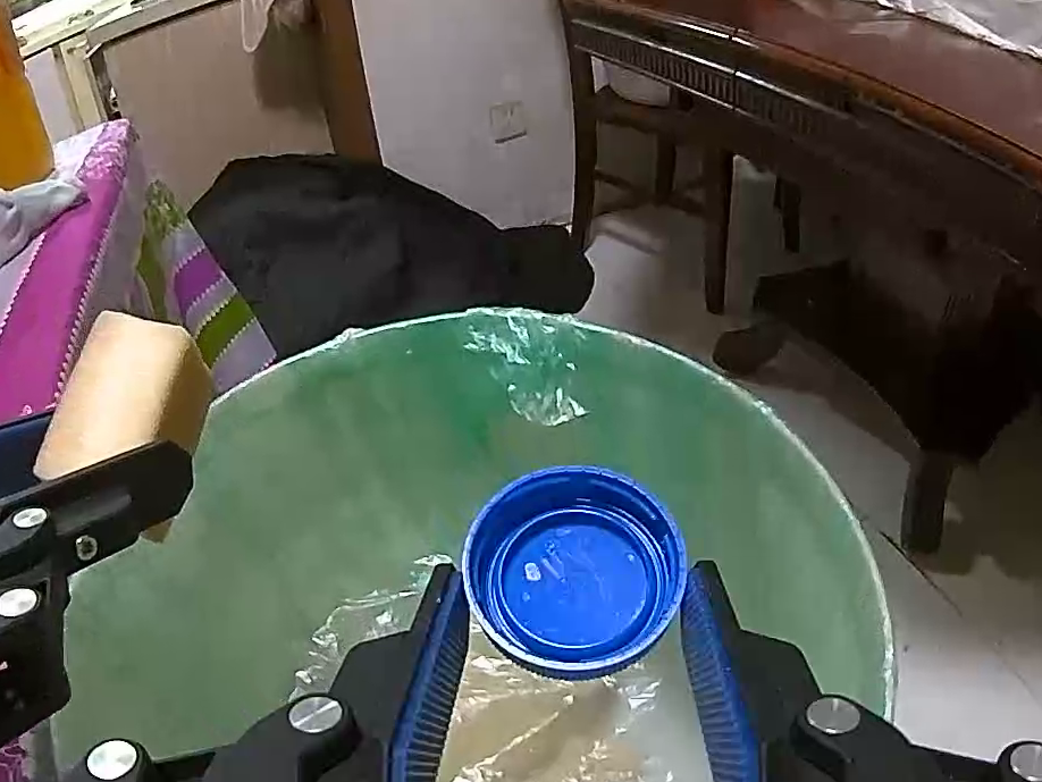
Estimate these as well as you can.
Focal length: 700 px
the blue bottle cap at (573, 560) grip opening:
4.0 cm
